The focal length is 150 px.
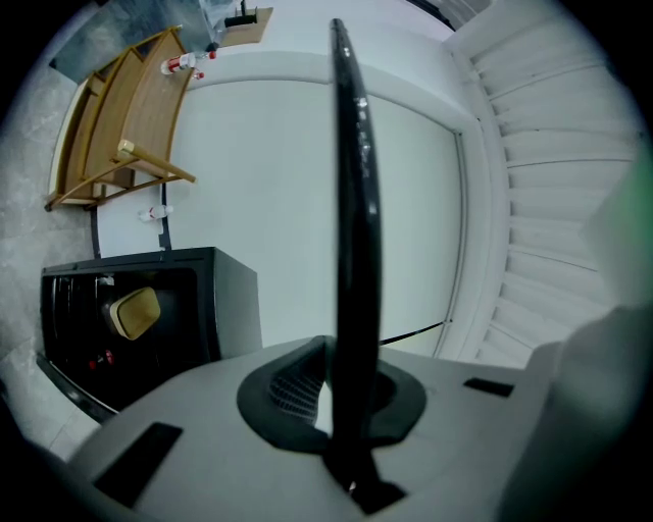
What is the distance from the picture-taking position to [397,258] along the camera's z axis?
971mm

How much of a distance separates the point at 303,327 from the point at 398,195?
1030 mm

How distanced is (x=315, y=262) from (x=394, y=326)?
0.81m

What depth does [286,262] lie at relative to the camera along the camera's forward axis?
0.81m

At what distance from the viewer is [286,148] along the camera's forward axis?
686 millimetres

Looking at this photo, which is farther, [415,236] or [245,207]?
[415,236]

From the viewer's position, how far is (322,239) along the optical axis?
32.65 inches

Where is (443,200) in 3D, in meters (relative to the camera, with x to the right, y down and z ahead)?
(0.908, -0.472, 0.986)

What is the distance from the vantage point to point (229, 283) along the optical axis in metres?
0.30

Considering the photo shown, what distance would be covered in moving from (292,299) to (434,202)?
3.912 feet

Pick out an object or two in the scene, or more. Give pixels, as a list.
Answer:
- glass shelf (114, 42)

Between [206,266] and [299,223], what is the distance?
60.5 cm

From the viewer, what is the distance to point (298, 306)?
876 mm

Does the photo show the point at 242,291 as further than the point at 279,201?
No

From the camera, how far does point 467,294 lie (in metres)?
1.10

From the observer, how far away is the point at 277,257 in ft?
2.60

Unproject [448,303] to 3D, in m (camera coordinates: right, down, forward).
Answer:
(1.170, 0.409, 1.228)

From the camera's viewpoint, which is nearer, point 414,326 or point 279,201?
point 279,201
